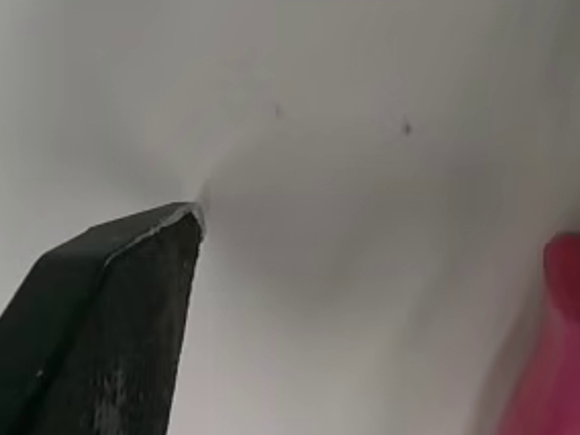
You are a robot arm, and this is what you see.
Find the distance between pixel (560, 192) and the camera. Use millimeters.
102 mm from the camera.
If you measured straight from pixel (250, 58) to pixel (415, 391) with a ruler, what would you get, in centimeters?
Roughly 5.9 cm in a straight line.
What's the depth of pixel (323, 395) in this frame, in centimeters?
I'd say 12.8 cm.
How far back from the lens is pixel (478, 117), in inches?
Its depth is about 3.9 in.
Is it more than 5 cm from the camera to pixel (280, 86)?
yes
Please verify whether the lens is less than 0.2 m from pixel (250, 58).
yes
